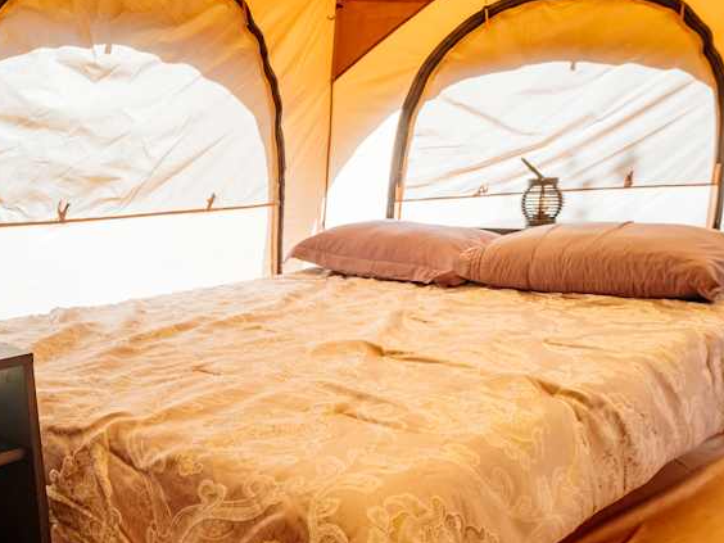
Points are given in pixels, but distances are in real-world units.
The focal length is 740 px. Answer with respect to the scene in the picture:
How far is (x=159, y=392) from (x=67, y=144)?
4.65ft

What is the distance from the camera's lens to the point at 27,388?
1.12m

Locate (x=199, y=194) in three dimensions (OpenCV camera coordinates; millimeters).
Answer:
(-701, -325, 3100)

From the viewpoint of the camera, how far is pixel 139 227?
9.37ft

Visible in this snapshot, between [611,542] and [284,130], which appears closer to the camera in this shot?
[611,542]

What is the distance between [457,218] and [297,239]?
0.81 meters

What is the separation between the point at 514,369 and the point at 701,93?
8.54 ft

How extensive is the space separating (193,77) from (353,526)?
242cm

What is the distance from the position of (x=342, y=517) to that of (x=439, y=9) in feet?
10.4

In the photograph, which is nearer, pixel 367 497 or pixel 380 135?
pixel 367 497

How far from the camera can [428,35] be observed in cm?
376

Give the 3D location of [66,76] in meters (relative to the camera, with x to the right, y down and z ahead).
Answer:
(-1.03, -0.68, 2.48)

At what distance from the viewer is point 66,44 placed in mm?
2477

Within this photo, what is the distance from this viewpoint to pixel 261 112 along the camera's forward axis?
3.35 metres

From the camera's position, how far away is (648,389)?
1725 millimetres

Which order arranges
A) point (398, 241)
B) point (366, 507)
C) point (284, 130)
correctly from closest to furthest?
1. point (366, 507)
2. point (398, 241)
3. point (284, 130)

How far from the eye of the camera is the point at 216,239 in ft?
10.6

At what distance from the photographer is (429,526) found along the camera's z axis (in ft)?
3.44

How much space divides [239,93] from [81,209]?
96 centimetres

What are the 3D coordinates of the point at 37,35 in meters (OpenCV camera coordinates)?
(-1.09, -0.79, 2.39)

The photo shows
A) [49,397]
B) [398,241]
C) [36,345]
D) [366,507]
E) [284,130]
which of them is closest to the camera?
[366,507]

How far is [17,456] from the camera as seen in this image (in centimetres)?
113

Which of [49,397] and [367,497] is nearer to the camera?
[367,497]
